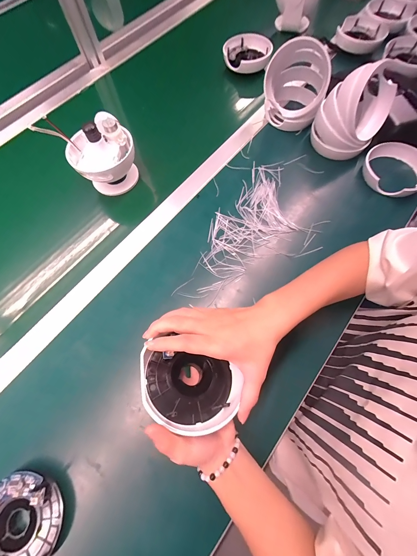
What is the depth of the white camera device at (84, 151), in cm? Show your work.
Edges: (45, 118), (126, 192)
True span ≈ 20.8 cm
Span in pixels = √((126 − 45)² + (192 − 118)²) = 110 px
Focal length ≈ 240 px
Depth = focal length × true span ÷ span in pixels = 240 × 20.8 ÷ 110 = 45.4 cm
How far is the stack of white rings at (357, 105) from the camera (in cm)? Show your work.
Edges: (391, 61), (322, 156)
True span ≈ 22.3 cm
Span in pixels = √((391 − 322)² + (156 − 61)²) = 117 px
Depth = focal length × true span ÷ span in pixels = 240 × 22.3 ÷ 117 = 45.7 cm
